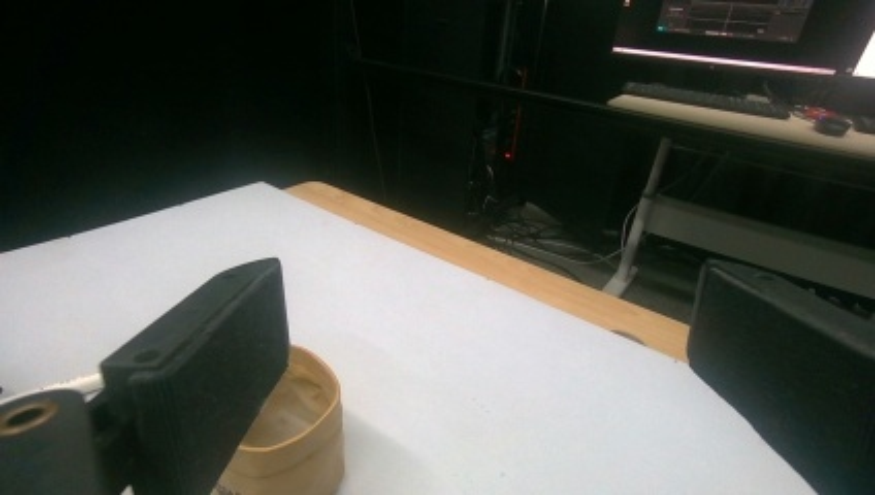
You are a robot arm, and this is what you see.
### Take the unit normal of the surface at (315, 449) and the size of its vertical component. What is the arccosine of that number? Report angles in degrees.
Approx. 88 degrees.

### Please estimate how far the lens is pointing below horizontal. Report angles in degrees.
Approx. 28 degrees.

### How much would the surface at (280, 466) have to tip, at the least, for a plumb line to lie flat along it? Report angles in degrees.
Approx. 4 degrees.

